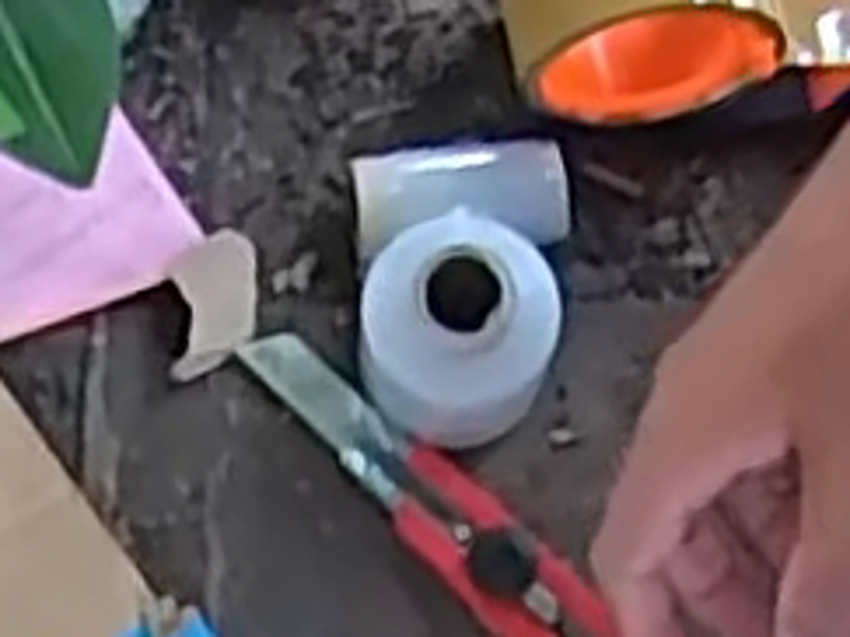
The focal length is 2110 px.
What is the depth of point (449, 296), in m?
0.636
